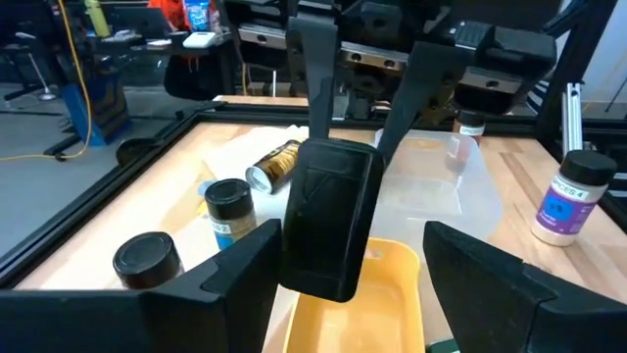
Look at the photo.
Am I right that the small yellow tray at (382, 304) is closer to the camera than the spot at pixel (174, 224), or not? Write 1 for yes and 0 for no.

1

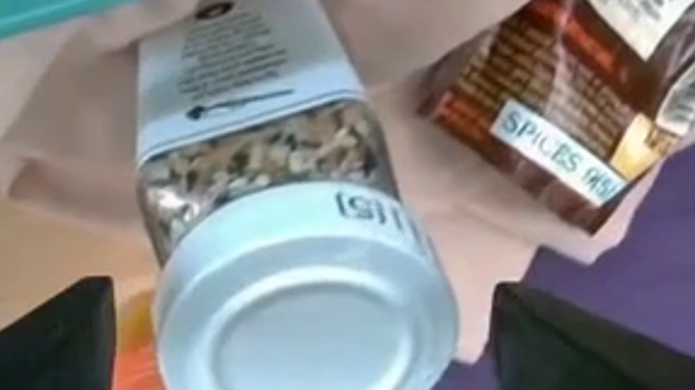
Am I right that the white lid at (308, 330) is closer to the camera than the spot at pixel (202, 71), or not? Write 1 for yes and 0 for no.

1

